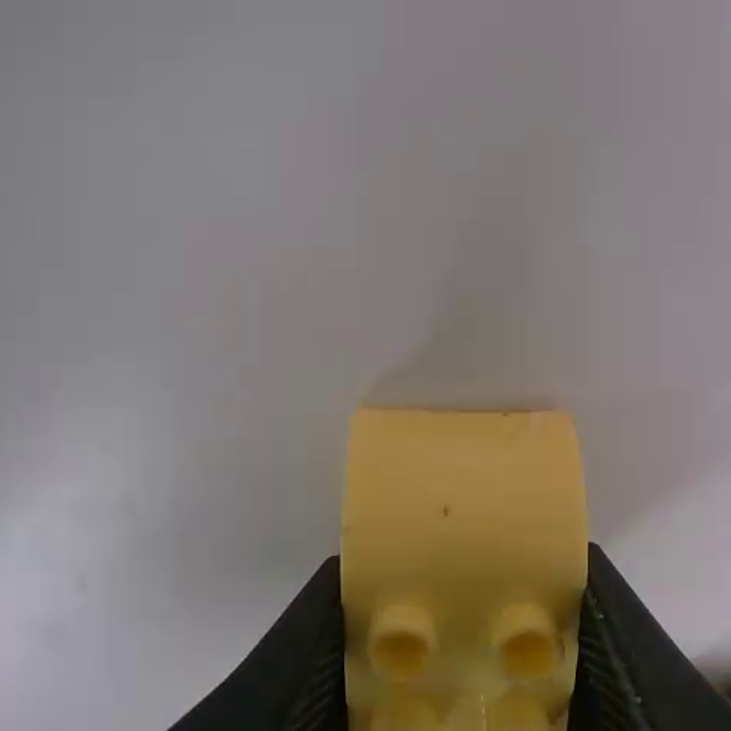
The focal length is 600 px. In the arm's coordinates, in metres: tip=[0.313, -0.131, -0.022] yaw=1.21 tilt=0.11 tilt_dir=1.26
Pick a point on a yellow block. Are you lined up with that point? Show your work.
Yellow block: at (463, 495)
Going straight down, the gripper lands at: (445, 587)
Gap right in the picture ≈ 0.001 m
Gap up in the picture ≈ 0.024 m
Picture right, in the arm's axes = (cos(yaw), sin(yaw)) = (cos(1.21), sin(1.21)) = (0.353, 0.936)
Picture up, in the arm's axes = (-sin(yaw), cos(yaw)) = (-0.936, 0.353)
Move = gap right · picture right + gap up · picture up = 0.001 · (0.353, 0.936) + 0.024 · (-0.936, 0.353) = (-0.022, 0.009) m
New position = tip + move = (0.313, -0.131) + (-0.022, 0.009) = (0.291, -0.122) m
Distance to move = √((-0.022)² + 0.009²) = 0.024 m
Lined up (within 0.02 m)? 0.024 ≥ 0.02, so no
